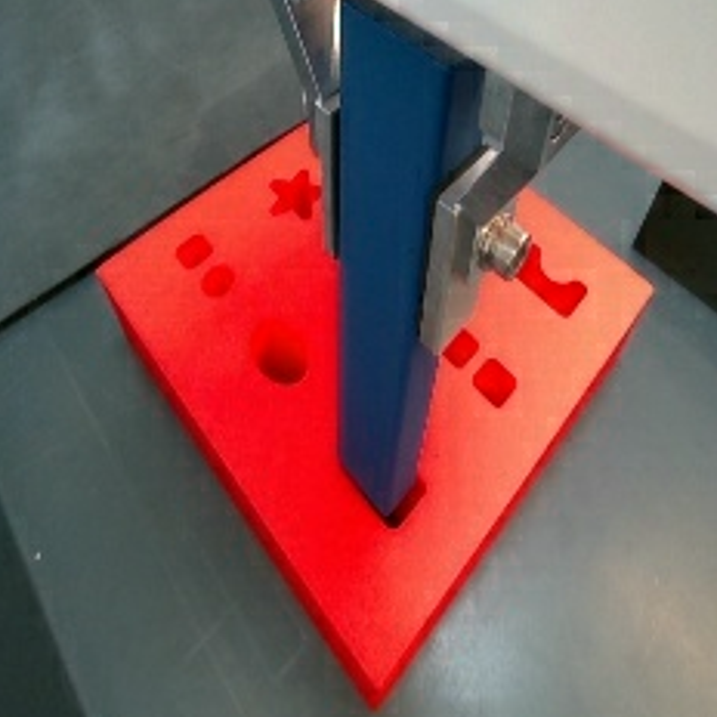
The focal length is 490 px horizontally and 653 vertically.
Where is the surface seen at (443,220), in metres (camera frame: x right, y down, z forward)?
(0.020, -0.024, 0.115)

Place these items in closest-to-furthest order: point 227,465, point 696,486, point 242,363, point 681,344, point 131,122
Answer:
point 227,465 → point 242,363 → point 696,486 → point 681,344 → point 131,122

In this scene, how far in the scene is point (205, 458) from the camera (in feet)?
0.908

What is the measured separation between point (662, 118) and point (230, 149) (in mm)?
367

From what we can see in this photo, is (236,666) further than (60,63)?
No

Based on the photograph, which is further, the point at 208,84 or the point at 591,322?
the point at 208,84

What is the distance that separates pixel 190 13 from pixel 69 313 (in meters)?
0.188

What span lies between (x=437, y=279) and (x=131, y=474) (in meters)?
0.218

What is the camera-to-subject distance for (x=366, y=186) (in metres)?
0.128

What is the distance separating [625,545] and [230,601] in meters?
0.210

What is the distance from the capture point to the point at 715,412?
296 millimetres

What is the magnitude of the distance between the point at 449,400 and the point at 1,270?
29.1 centimetres

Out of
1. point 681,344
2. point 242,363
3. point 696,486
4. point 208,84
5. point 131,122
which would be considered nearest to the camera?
point 242,363

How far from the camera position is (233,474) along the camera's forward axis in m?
0.220

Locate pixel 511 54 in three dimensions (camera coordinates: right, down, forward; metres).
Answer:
(0.023, -0.034, 0.072)

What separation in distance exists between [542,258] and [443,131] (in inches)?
7.99

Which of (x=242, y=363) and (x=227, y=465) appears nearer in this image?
(x=227, y=465)

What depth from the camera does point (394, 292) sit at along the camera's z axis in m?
0.139

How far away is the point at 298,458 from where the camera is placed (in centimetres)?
22.4

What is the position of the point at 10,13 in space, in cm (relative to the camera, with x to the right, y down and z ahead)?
(-22.0, -16.4, 31.0)

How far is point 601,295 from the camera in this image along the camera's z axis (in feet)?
0.899

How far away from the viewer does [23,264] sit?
31.9 centimetres

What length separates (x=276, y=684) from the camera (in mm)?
224
